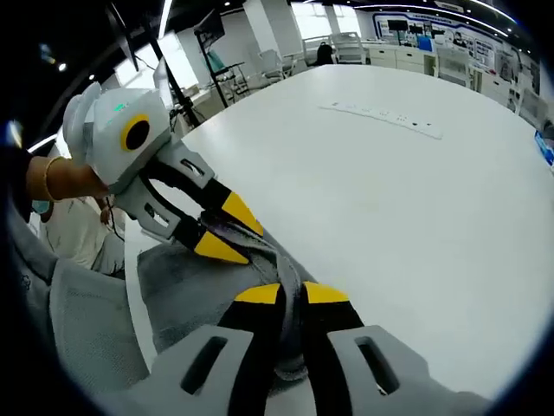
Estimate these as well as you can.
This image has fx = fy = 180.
Query: pixel (421, 104) vs pixel (162, 75), which is further away
Result: Farther: pixel (162, 75)
Query: Less than 2 inches from the camera: is that where pixel (415, 279) is?
Result: no
Query: Say how far pixel (162, 75) is from pixel (288, 131). A rough figure will do.
Result: roughly 27 inches
Query: please estimate depth for pixel (209, 237)
A rough figure will do.
Result: Somewhere near 6 inches.
Query: What is the depth value of pixel (288, 131)? A rough figure will do.
Result: Depth: 14 inches.
Query: Depth of pixel (325, 82) from the viewer? A rough figure will do.
Result: It's about 22 inches away.
